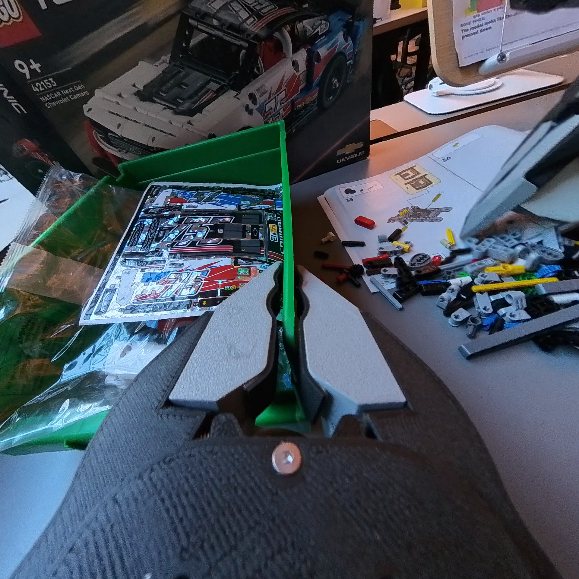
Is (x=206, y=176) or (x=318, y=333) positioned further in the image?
(x=206, y=176)

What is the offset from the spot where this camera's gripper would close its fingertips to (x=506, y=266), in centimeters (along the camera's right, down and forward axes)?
(17.8, -0.4, 4.7)

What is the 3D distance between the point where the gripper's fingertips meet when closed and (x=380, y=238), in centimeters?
14.7

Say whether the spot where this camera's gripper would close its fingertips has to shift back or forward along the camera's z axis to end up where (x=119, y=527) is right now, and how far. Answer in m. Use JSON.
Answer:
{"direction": "back", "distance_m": 0.111}

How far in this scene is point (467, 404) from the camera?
0.15 meters

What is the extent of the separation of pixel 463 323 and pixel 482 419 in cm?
6.7

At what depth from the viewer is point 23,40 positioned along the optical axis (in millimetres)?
219

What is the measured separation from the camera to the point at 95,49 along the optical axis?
0.24 metres

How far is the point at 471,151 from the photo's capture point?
11.91 inches

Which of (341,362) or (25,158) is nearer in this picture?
(341,362)

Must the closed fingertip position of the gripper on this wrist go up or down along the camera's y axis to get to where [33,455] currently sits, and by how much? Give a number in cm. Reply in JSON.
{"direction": "down", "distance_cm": 14.4}

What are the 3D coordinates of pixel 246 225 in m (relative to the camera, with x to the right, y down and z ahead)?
(-0.044, -0.066, 0.249)

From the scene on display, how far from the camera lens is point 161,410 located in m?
0.06

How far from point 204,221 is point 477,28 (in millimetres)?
462

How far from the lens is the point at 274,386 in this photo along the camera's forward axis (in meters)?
0.08

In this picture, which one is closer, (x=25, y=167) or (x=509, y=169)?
(x=509, y=169)

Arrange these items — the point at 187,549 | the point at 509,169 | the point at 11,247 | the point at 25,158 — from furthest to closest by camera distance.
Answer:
the point at 25,158, the point at 509,169, the point at 11,247, the point at 187,549

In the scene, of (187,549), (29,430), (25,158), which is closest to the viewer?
(187,549)

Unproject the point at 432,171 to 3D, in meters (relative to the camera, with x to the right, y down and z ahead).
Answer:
(0.184, -0.152, 0.313)

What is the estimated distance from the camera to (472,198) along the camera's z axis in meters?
0.26

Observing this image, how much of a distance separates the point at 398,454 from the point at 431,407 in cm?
1.9

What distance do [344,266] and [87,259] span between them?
240mm

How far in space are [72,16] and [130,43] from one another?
0.145 feet

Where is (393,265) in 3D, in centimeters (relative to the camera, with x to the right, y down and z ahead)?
(10.1, -2.3, 23.5)

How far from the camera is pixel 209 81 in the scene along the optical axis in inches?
11.37

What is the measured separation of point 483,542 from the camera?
0.131 feet

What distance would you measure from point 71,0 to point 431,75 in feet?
6.85
